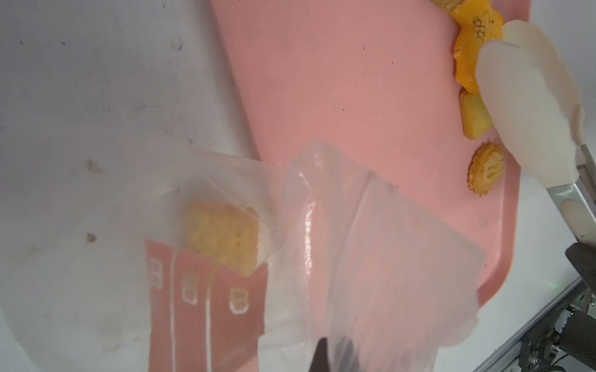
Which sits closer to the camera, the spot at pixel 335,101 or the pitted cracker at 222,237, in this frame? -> pitted cracker at 222,237
